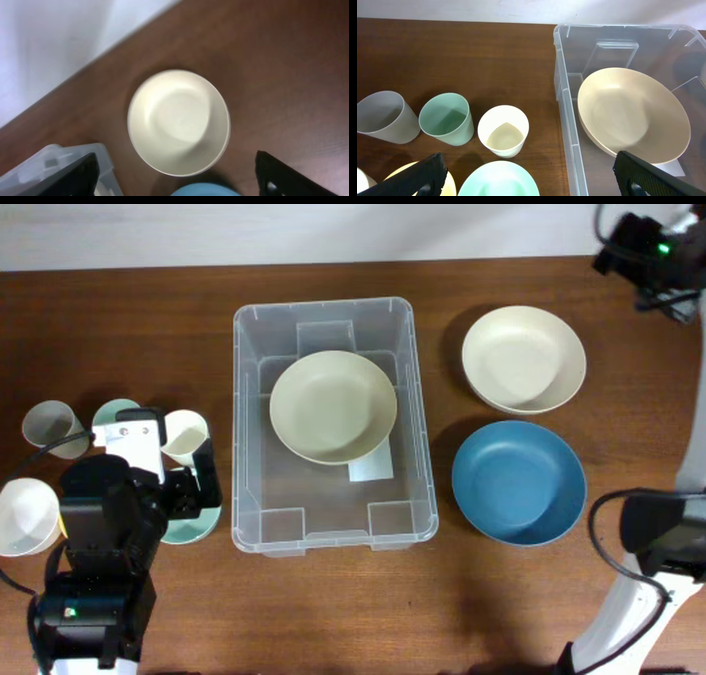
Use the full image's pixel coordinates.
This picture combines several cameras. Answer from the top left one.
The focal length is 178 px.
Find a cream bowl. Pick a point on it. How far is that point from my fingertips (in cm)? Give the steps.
Where the fingertips would meet: at (172, 162), depth ≈ 9.5 cm
Cream bowl: at (178, 122), depth ≈ 38.5 cm
Ahead = object depth − fingertip depth = 38.5 − 9.5 = 29.0 cm
Right of the fingertips ≈ 1.2 cm
Down from the fingertips ≈ 1.9 cm
Distance = √(ahead² + right² + down²) = √(29.0² + 1.2² + 1.9²) = 29.1 cm
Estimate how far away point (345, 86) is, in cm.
30.2
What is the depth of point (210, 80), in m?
0.372
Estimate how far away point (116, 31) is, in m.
0.419
